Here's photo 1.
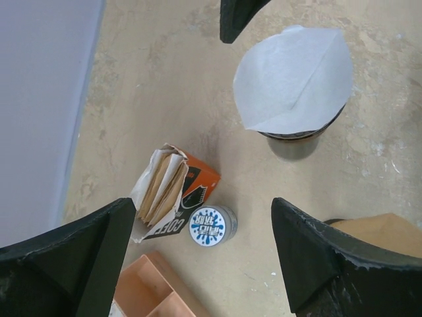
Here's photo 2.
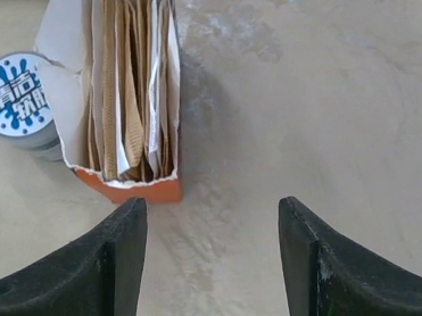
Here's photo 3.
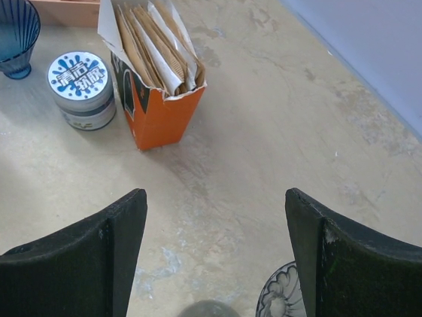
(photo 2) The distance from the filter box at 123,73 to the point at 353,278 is 20.0 cm.
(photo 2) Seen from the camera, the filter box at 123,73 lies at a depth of 25.1 cm.
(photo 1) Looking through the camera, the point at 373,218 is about 20.3 cm away.
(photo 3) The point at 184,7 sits 46.3 cm from the camera.
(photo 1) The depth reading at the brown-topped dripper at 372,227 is 20.9 cm.
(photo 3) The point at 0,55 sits 36.1 cm from the camera.
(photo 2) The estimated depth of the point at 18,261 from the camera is 34.8 cm.
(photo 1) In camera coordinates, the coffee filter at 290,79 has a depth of 23.7 cm.
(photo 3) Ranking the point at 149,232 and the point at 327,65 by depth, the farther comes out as the point at 327,65.
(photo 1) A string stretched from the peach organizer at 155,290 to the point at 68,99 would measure 47.3 cm.
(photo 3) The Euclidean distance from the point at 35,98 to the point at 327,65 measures 43.8 cm.
